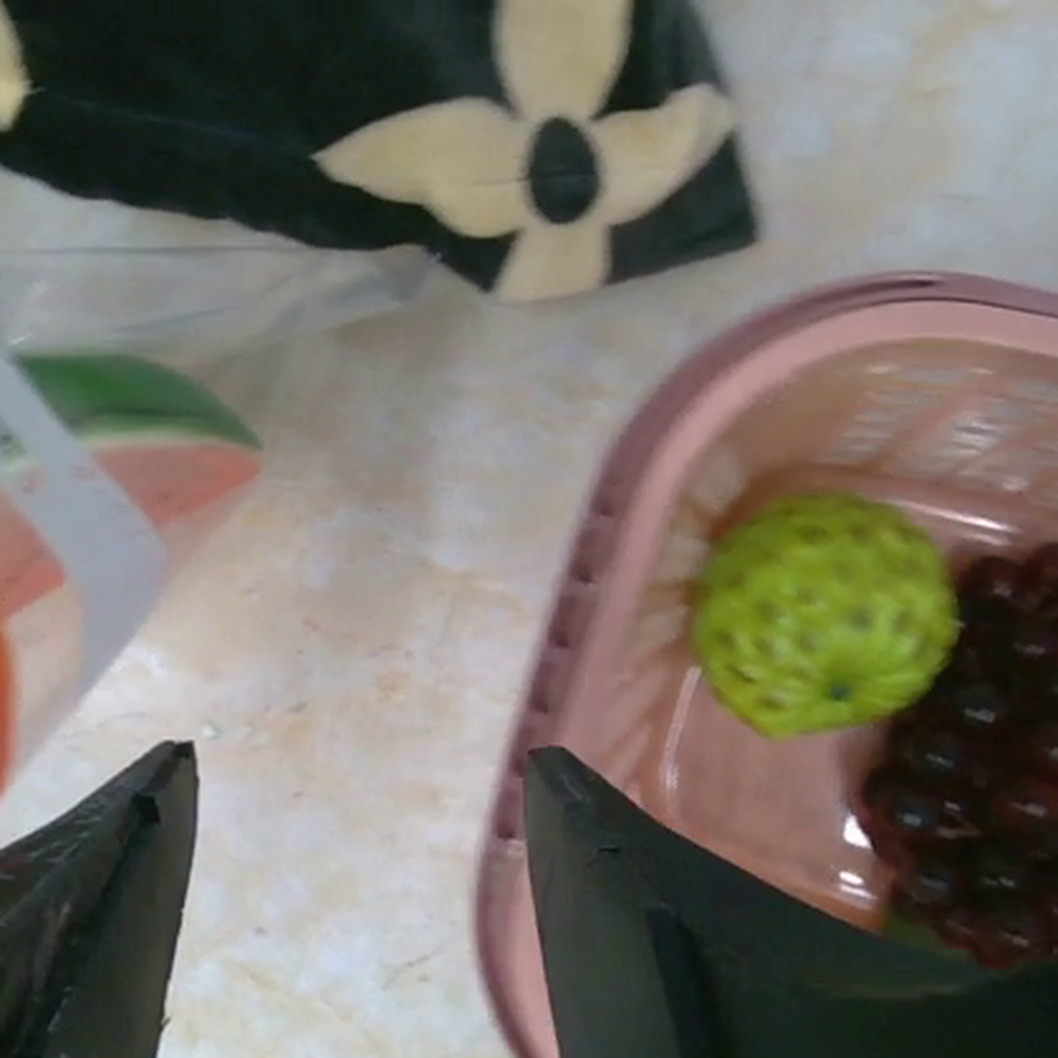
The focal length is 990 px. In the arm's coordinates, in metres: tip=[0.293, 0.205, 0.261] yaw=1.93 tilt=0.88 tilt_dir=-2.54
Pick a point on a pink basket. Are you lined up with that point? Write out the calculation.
Pink basket: pixel (1023, 417)
Where the gripper would land, going straight down: (550, 650)
Offset right in the picture ≈ 0.126 m
Offset up in the picture ≈ 0.066 m
Picture right, in the arm's axes = (cos(yaw), sin(yaw)) = (cos(1.93), sin(1.93)) = (-0.352, 0.936)
Picture up, in the arm's axes = (-sin(yaw), cos(yaw)) = (-0.936, -0.352)
Move = offset right × picture right + offset up × picture up = 0.126 × (-0.352, 0.936) + 0.066 × (-0.936, -0.352) = (-0.106, 0.095) m
Goal = tip + move = (0.293, 0.205) + (-0.106, 0.095) = (0.187, 0.300) m
Distance to move = √((-0.106)² + 0.095²) = 0.142 m
Lined up (within 0.02 m)? 0.142 ≥ 0.02, so no
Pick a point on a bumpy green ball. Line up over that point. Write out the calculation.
Bumpy green ball: pixel (826, 612)
Where the gripper would land, going straight down: (550, 650)
Offset right in the picture ≈ 0.088 m
Offset up in the picture ≈ 0.018 m
Picture right, in the arm's axes = (cos(yaw), sin(yaw)) = (cos(1.93), sin(1.93)) = (-0.352, 0.936)
Picture up, in the arm's axes = (-sin(yaw), cos(yaw)) = (-0.936, -0.352)
Move = offset right × picture right + offset up × picture up = 0.088 × (-0.352, 0.936) + 0.018 × (-0.936, -0.352) = (-0.048, 0.076) m
Goal = tip + move = (0.293, 0.205) + (-0.048, 0.076) = (0.245, 0.281) m
Distance to move = √((-0.048)² + 0.076²) = 0.090 m
Already lined up (within 0.02 m)? 0.090 ≥ 0.02, so no
